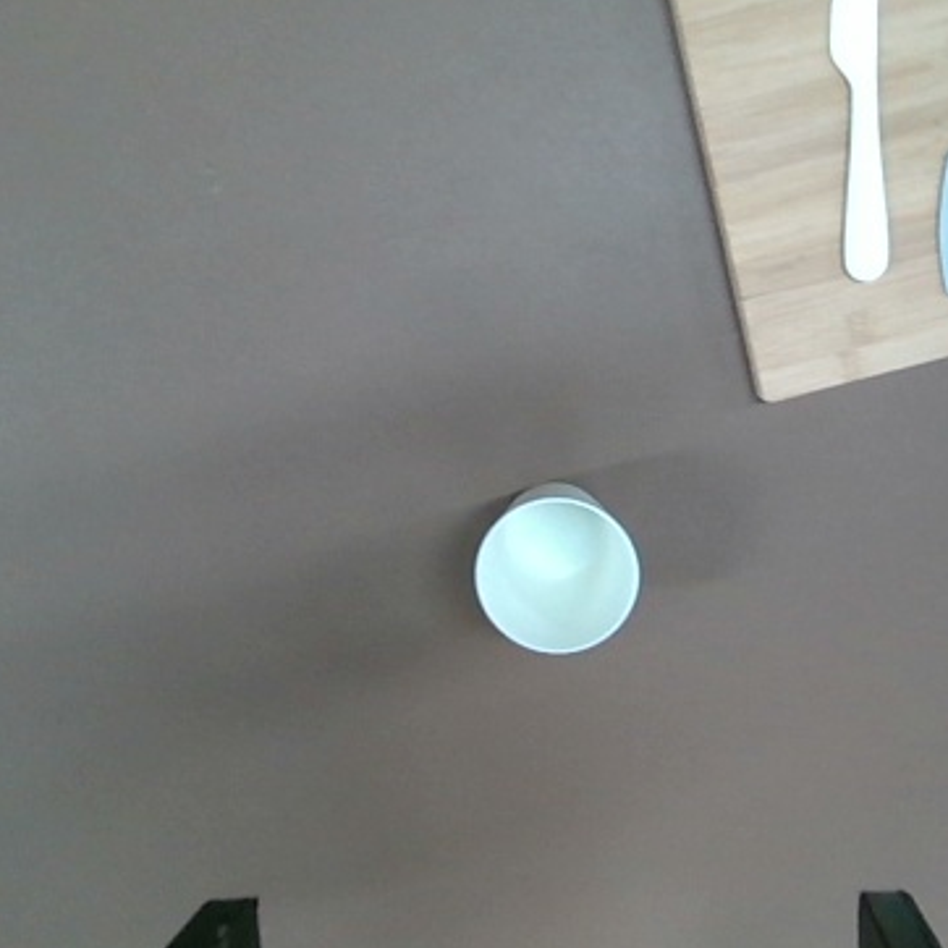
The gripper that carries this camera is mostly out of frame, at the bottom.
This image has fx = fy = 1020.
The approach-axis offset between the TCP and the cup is 15.1 inches.
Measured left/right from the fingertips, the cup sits 1.0 inches left.
